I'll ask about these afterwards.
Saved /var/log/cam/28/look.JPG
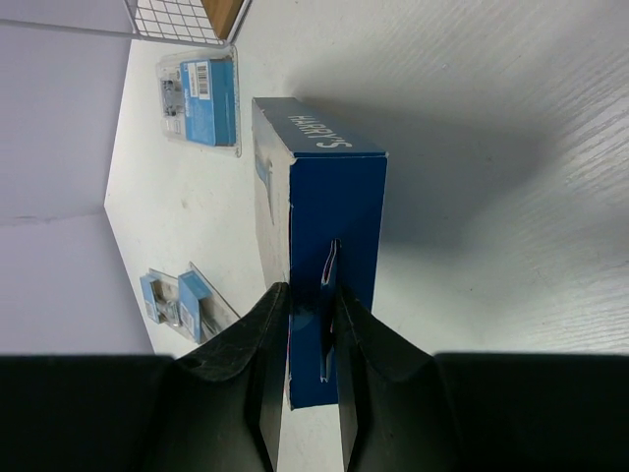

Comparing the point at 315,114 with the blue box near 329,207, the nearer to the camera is the blue box near 329,207.
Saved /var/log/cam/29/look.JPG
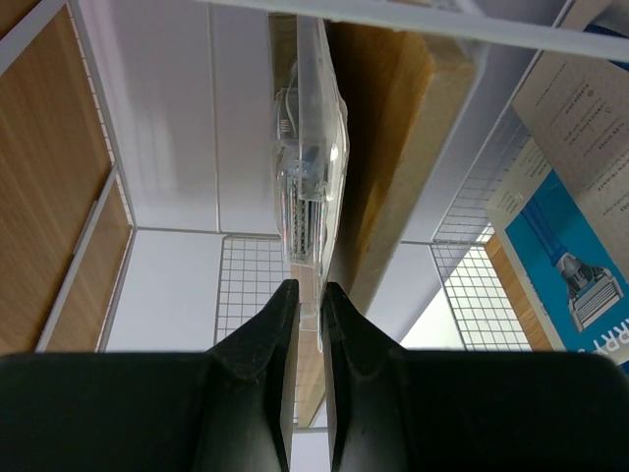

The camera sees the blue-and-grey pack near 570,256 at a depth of 29 centimetres.
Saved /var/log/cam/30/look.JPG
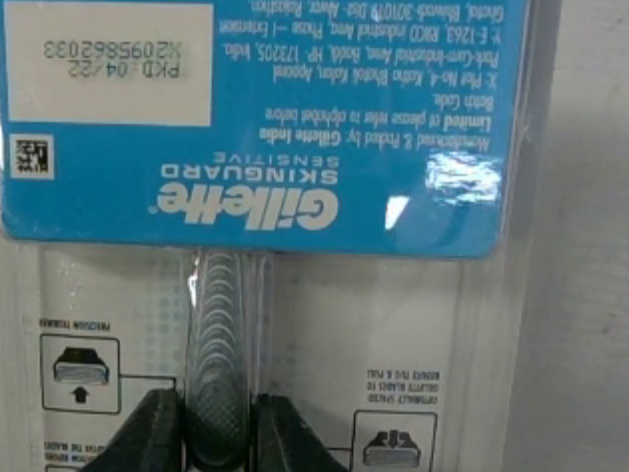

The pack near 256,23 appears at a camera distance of 12 centimetres.
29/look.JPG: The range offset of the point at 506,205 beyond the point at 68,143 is 12 centimetres.
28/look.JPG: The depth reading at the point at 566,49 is 16 centimetres.
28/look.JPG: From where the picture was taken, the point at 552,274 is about 18 centimetres away.
